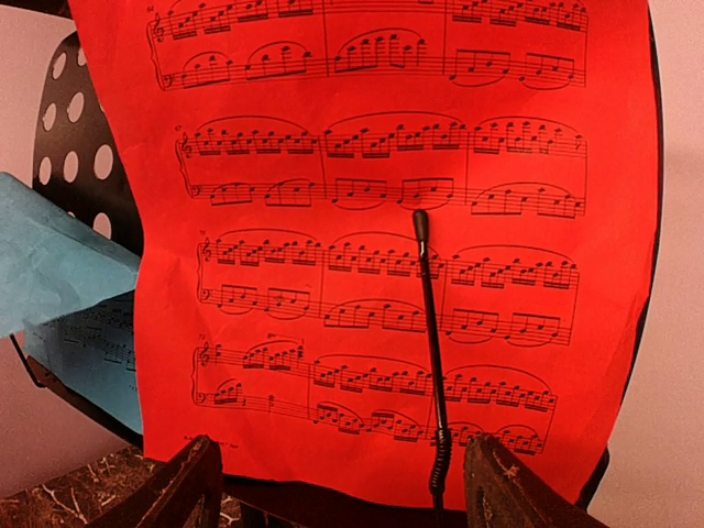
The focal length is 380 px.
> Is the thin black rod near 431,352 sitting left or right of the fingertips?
right
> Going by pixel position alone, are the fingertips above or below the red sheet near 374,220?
below
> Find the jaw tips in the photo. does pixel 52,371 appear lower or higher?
higher
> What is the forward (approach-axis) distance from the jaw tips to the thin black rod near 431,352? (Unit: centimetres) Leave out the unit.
4.6
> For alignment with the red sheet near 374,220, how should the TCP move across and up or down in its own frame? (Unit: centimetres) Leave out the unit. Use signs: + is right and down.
+1.1, -4.3
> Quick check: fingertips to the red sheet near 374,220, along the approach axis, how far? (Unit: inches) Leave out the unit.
2.7
